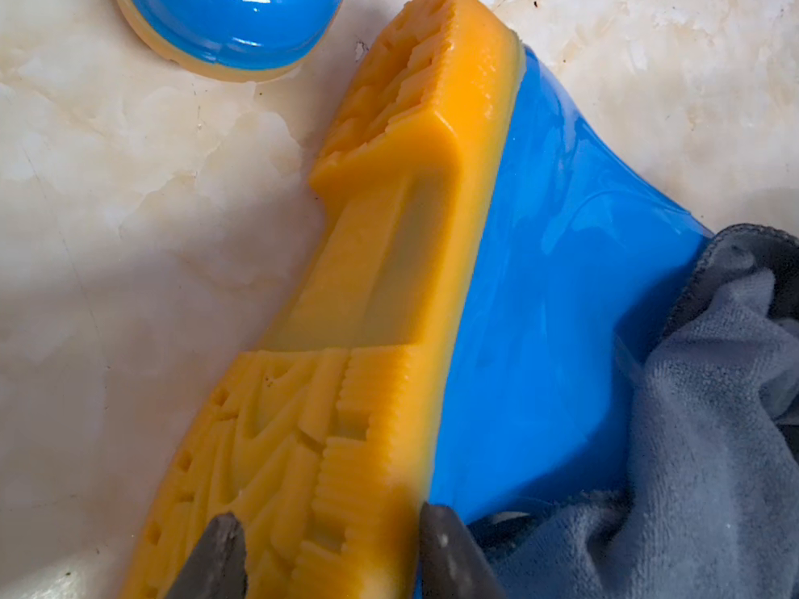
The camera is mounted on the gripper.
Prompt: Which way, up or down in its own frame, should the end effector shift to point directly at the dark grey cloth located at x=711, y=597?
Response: Move the gripper down.

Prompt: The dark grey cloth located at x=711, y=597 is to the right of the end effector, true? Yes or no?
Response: yes

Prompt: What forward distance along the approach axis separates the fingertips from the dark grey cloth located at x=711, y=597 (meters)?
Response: 0.033m or so.

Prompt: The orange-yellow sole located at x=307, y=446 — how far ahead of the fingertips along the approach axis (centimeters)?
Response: 1.7cm ahead.

